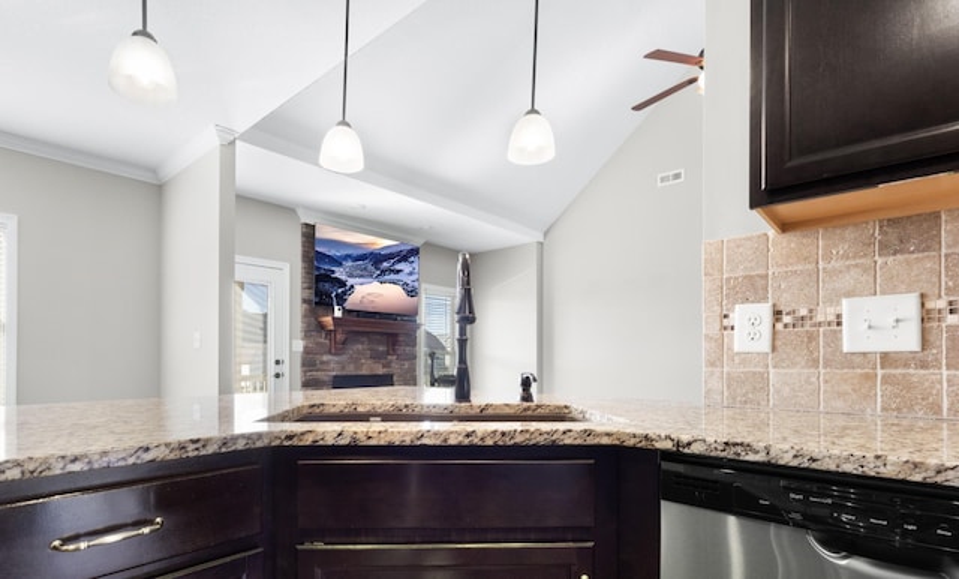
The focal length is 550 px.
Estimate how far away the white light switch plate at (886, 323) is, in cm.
116.7
